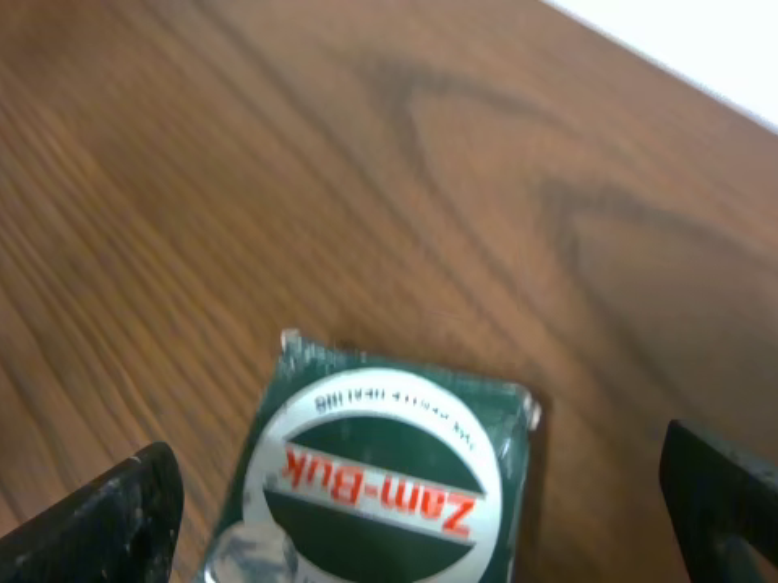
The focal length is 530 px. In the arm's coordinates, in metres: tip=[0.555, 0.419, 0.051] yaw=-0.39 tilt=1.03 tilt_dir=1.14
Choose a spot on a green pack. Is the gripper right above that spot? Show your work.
Green pack: at (381, 470)
Going straight down, the gripper lands at: (399, 507)
Error right in the picture ≈ -0.004 m
Error up in the picture ≈ 0.008 m
Picture right, in the arm's axes = (cos(yaw), sin(yaw)) = (cos(-0.39), sin(-0.39)) = (0.925, -0.380)
Picture up, in the arm's axes = (-sin(yaw), cos(yaw)) = (0.380, 0.925)
Move = error right × picture right + error up × picture up = -0.004 × (0.925, -0.380) + 0.008 × (0.380, 0.925) = (-0.001, 0.009) m
Goal = tip + move = (0.555, 0.419) + (-0.001, 0.009) = (0.554, 0.428) m
Length of the move = √((-0.001)² + 0.009²) = 0.009 m
Lined up (within 0.02 m)? 0.009 < 0.02, so yes
